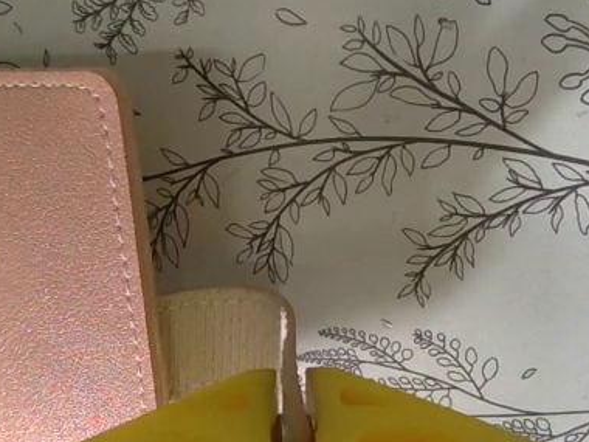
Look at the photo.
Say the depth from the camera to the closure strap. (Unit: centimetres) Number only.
12.5

